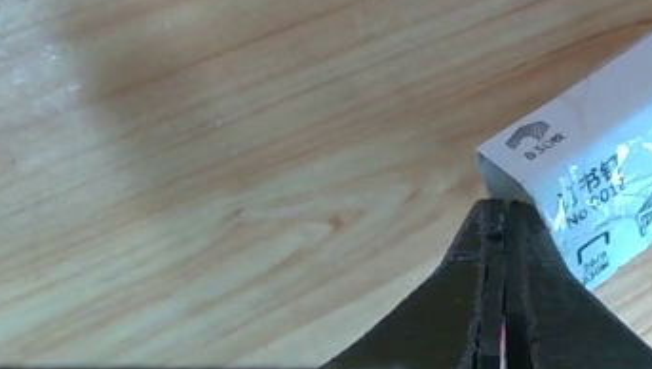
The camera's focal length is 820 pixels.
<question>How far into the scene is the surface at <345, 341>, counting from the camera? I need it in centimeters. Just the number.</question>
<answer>17</answer>
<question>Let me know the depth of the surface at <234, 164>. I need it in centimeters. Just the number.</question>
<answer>15</answer>
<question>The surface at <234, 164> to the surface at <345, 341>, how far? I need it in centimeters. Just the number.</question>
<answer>4</answer>
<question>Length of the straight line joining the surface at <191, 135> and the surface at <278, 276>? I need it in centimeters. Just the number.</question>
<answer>3</answer>
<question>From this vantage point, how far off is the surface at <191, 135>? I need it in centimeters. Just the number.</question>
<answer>15</answer>
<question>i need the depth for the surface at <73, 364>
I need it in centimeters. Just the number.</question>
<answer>16</answer>
